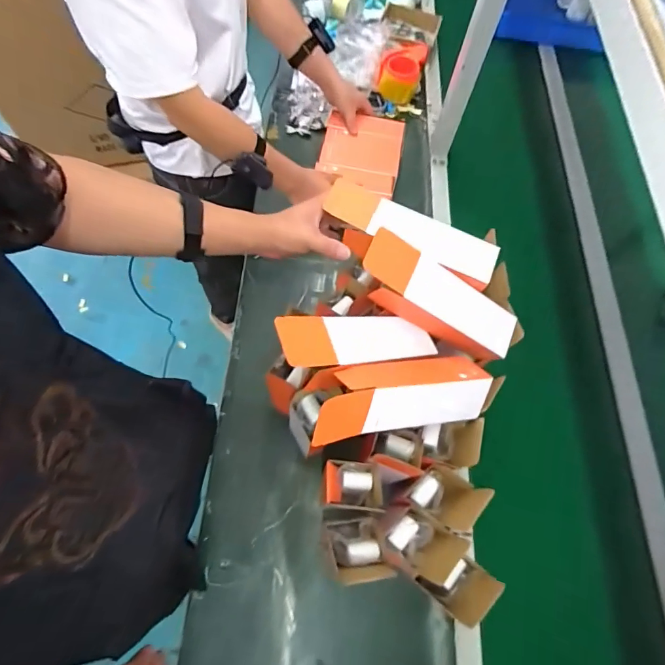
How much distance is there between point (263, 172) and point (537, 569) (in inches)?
41.74

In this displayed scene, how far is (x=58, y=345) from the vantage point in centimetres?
32.1

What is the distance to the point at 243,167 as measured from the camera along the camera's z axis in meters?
0.70

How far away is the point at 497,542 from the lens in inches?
42.12

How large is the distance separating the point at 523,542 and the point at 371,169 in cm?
96.9

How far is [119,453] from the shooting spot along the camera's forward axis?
0.36 metres

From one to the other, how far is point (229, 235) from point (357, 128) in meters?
0.58

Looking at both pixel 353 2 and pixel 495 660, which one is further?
pixel 353 2

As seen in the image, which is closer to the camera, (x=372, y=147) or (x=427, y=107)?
(x=372, y=147)

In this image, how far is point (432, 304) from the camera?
1.772ft

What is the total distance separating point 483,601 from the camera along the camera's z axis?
464mm

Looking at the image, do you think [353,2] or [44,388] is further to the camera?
[353,2]

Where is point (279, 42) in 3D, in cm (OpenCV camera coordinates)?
(-11.6, -63.7, 92.1)

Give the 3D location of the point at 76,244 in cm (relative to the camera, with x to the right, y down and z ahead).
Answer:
(-27.6, -9.5, 45.4)

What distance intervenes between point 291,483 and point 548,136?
1054 mm

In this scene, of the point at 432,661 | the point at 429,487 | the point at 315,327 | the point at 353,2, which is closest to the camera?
the point at 315,327

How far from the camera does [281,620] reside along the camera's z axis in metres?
0.62

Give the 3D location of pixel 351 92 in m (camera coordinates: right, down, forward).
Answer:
(0.043, -0.532, 0.931)

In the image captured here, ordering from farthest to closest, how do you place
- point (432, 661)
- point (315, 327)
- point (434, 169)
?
point (434, 169), point (432, 661), point (315, 327)

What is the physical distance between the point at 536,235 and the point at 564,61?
1.695 feet

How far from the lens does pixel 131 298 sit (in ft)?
4.55

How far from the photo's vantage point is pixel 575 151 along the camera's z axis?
3.384ft

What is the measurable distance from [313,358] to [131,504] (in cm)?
21.6
